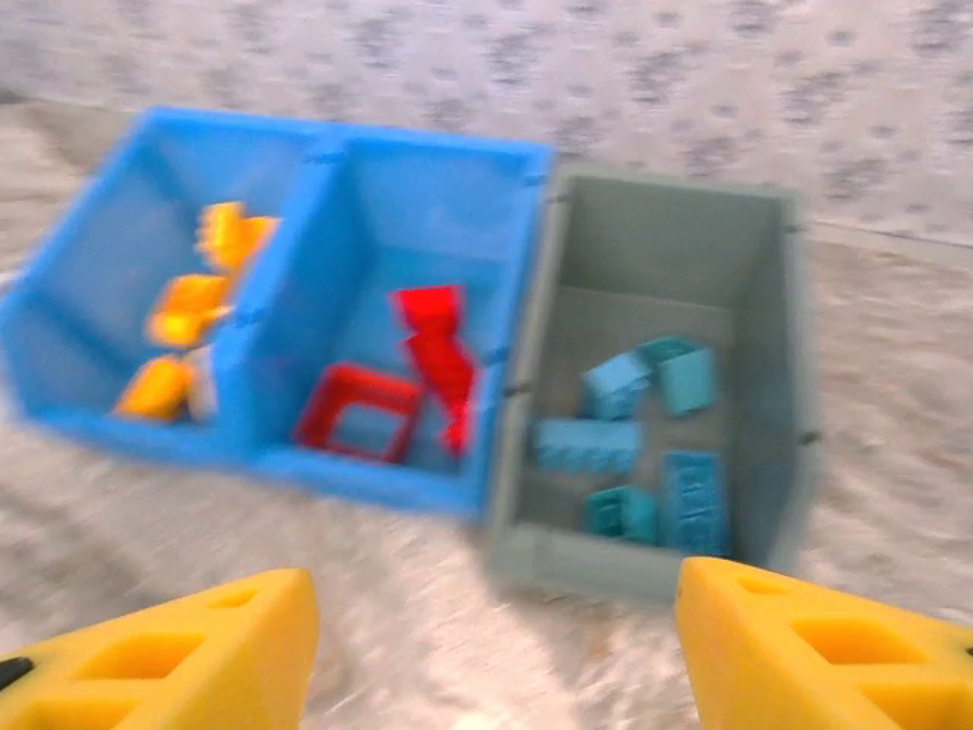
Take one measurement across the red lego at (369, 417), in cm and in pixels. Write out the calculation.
Real size ≈ 7.1 cm
Endpoints: (311, 399), (412, 430)
Size in the image = √((412 − 311)² + (430 − 399)²) = 106 px
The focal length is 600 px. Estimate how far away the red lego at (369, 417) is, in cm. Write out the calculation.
Distance from the camera = focal length × real size ÷ size in the image = 600 × 7.1 ÷ 106 = 40.2 cm
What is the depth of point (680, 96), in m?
0.462
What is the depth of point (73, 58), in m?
0.594
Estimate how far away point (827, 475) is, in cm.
38.9
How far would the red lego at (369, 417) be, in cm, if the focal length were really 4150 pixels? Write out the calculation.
Distance from the camera = focal length × real size ÷ size in the image = 4150 × 7.1 ÷ 106 = 278.0 cm
